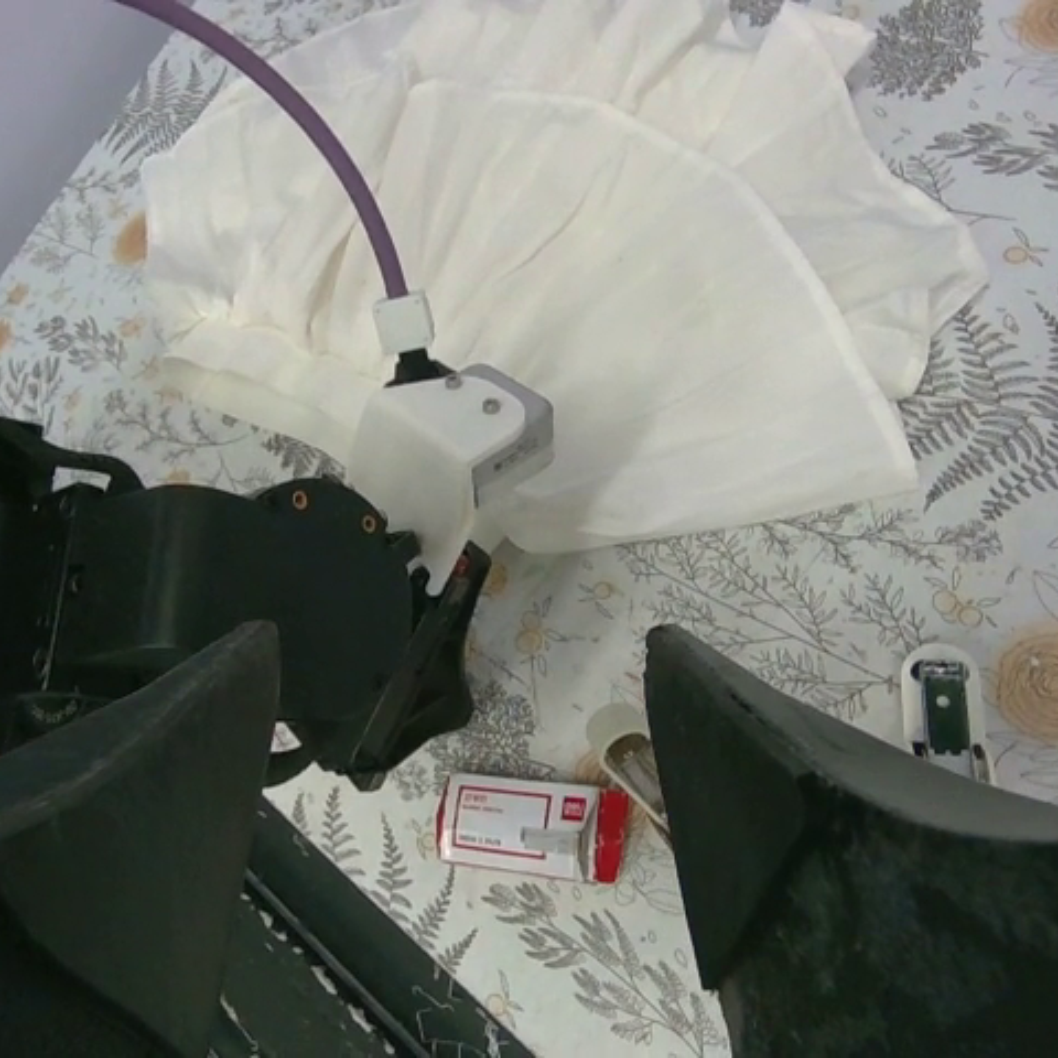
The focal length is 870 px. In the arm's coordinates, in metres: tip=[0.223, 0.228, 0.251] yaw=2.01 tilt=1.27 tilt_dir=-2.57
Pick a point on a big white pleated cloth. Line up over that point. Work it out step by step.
Big white pleated cloth: pixel (649, 219)
Where the gripper would land: (700, 777)
Error right in the picture: about 0.009 m (as if seen from straight overhead; perspective puts the point's pixel left of the landing spot)
Error up in the picture: about 0.250 m
Picture right, in the arm's axes = (cos(yaw), sin(yaw)) = (cos(2.01), sin(2.01)) = (-0.425, 0.905)
Picture up, in the arm's axes = (-sin(yaw), cos(yaw)) = (-0.905, -0.425)
Move = error right * picture right + error up * picture up = 0.009 * (-0.425, 0.905) + 0.250 * (-0.905, -0.425) = (-0.230, -0.098) m
New position = tip + move = (0.223, 0.228) + (-0.230, -0.098) = (-0.007, 0.130) m
Length of the move = sqrt((-0.230)^2 + (-0.098)^2) = 0.250 m
Lined up to begin with (within 0.02 m)? 0.250 >= 0.02, so no
